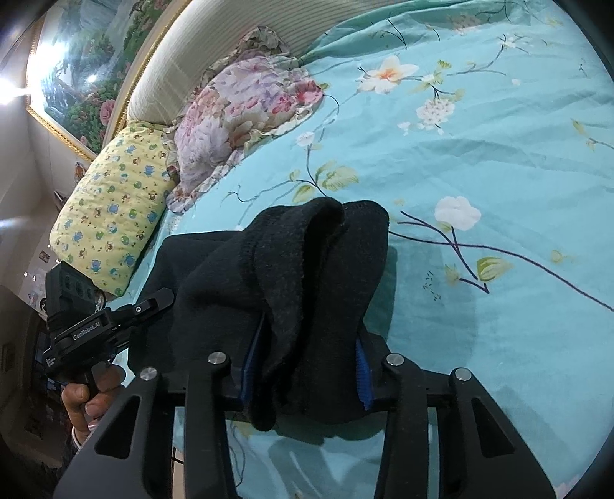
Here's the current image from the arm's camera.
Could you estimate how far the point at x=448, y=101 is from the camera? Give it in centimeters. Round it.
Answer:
17 centimeters
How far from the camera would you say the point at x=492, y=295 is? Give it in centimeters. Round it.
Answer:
9 centimeters
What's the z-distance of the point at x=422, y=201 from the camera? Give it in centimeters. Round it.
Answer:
15 centimeters
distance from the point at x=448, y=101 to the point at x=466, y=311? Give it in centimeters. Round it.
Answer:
20 centimeters
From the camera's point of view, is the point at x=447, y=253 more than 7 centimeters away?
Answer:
yes
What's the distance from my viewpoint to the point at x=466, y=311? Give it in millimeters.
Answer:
100 millimeters
